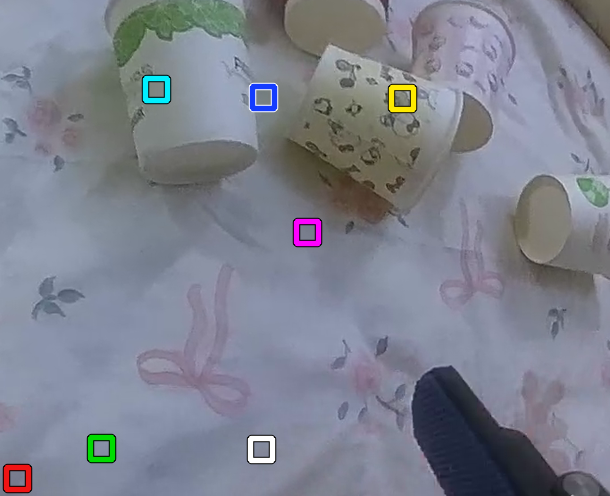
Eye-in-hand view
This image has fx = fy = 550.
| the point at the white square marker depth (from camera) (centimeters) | 23 |
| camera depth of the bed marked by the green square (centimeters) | 20 |
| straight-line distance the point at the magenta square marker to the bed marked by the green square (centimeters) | 14 |
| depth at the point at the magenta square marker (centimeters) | 27 |
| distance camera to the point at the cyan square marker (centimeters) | 21 |
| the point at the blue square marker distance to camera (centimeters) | 29 |
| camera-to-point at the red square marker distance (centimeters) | 18 |
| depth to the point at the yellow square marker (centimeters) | 25 |
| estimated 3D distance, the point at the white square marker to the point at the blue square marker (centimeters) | 18 |
